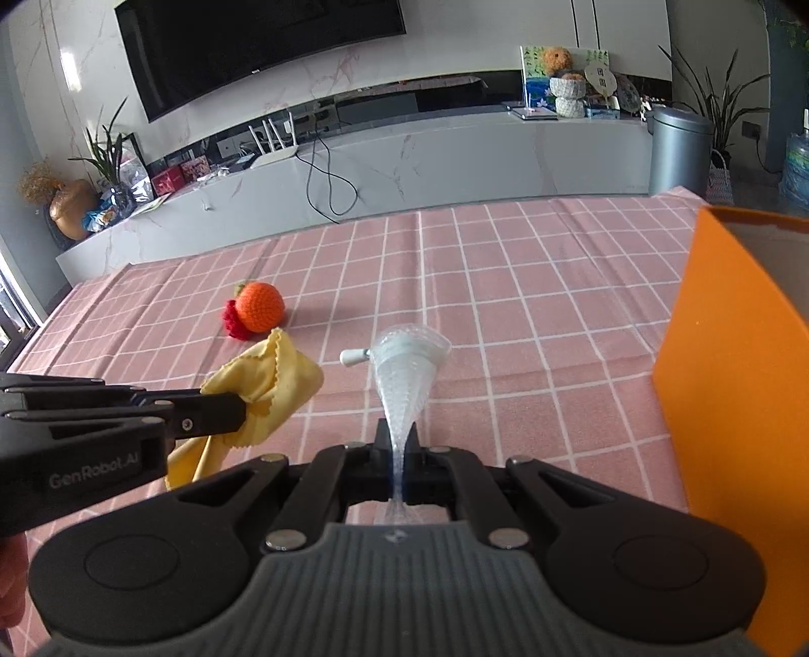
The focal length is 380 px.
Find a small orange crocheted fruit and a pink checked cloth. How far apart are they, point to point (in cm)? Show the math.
Small orange crocheted fruit: at (259, 304), depth ≈ 28.9 cm
Pink checked cloth: at (551, 299), depth ≈ 27.2 cm
Difference across the image ≈ 22.7 cm
Depth difference = 28.9 - 27.2 = 1.7 cm
Distance = sqrt(difference across the image^2 + depth difference^2) = sqrt(22.7^2 + 1.7^2) = 22.8 cm
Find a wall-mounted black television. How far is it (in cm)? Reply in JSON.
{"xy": [186, 49], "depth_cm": 104.1}
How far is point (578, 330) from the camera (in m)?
0.244
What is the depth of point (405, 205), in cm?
139.6
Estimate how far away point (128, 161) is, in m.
1.456
